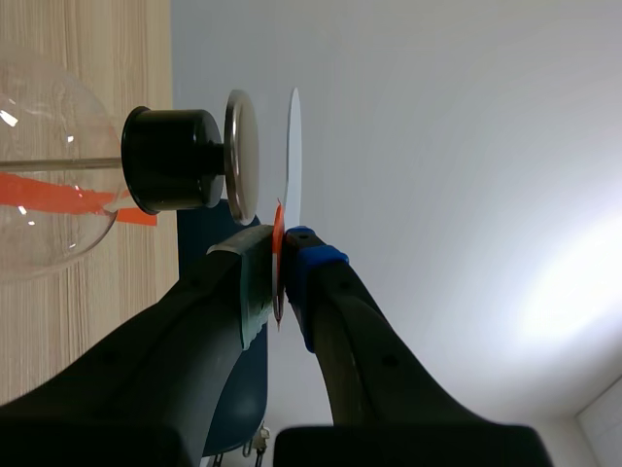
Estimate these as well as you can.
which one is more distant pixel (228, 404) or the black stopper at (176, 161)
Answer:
pixel (228, 404)
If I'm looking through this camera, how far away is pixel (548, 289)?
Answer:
roughly 132 centimeters
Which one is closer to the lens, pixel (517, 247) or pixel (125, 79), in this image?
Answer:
pixel (125, 79)
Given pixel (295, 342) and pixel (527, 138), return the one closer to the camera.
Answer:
pixel (527, 138)
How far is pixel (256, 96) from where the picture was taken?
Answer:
roughly 93 centimeters
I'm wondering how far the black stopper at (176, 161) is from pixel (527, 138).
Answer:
roughly 107 centimeters
